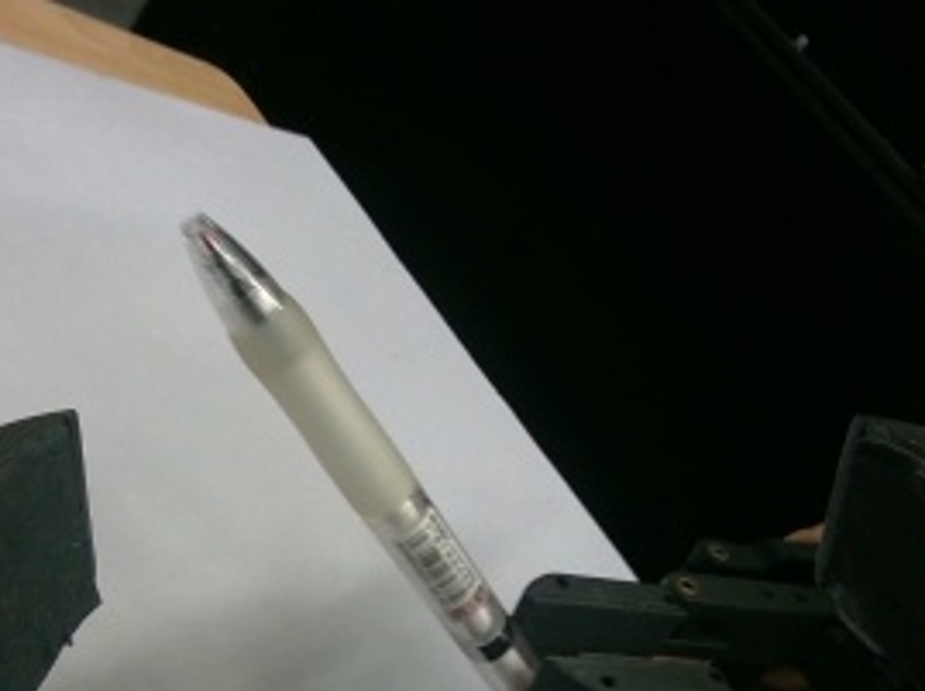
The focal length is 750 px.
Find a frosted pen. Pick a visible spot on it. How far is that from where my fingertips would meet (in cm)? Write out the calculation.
Where the fingertips would meet: at (448, 462), depth: about 11.4 cm
Frosted pen: at (345, 414), depth: about 11.5 cm
Forward = object depth - fingertip depth = 11.5 - 11.4 = 0.1 cm
Right of the fingertips: about -1.6 cm
Down from the fingertips: about -0.7 cm
Distance = sqrt(forward^2 + right^2 + down^2) = sqrt(0.1^2 + (-1.6)^2 + (-0.7)^2) = 1.7 cm
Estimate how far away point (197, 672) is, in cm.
23.0
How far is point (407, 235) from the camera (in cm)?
127.1
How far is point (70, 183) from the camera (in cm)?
33.7
